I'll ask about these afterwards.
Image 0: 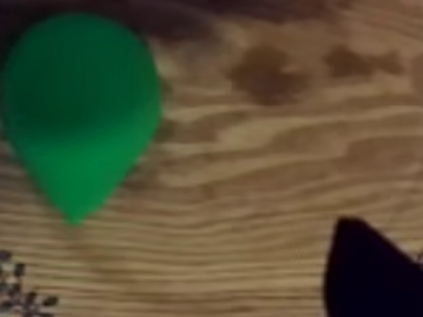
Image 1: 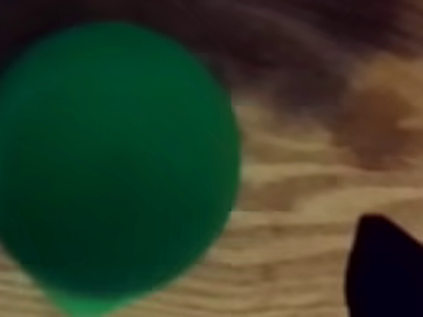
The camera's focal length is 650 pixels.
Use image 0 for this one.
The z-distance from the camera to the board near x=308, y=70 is twelve inches.
